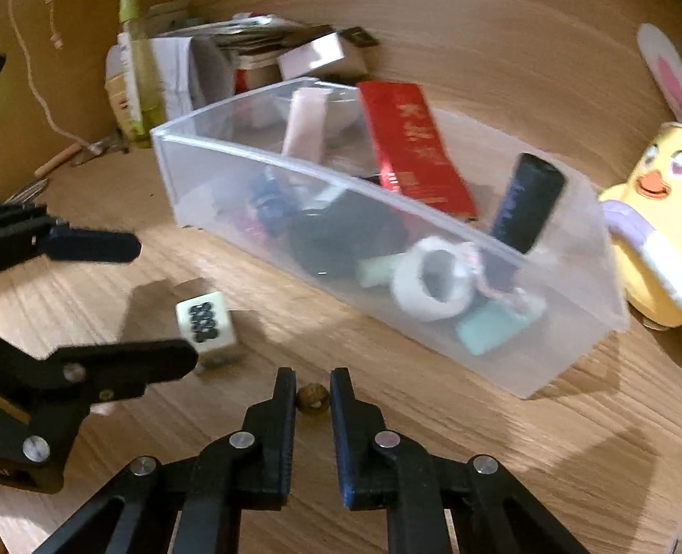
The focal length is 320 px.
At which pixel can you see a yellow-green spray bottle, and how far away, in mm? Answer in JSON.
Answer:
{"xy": [139, 70], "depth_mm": 256}

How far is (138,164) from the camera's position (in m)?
0.29

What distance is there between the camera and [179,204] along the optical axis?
20.3 cm

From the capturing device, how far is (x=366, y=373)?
14.7 cm

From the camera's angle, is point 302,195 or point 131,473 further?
point 302,195

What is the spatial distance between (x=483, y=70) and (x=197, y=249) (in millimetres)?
329

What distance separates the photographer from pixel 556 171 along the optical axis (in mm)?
117

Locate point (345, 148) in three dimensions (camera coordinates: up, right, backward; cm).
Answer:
(12.2, 0.6, -28.5)

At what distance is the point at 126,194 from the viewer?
248 millimetres

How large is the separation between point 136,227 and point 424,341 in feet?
0.73

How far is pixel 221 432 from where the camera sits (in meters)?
0.12

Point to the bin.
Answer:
[366,178]

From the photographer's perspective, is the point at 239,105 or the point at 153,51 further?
the point at 153,51

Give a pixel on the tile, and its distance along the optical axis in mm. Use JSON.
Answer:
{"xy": [206, 323], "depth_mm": 139}

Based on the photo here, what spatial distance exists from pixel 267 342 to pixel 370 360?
5.3 cm

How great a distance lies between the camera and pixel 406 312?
0.497 feet

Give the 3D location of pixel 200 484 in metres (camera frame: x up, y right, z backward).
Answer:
(-0.047, -0.031, -0.056)

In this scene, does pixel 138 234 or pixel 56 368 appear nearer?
pixel 56 368

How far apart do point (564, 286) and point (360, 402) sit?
8.3 cm

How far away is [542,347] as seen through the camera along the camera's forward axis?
114mm
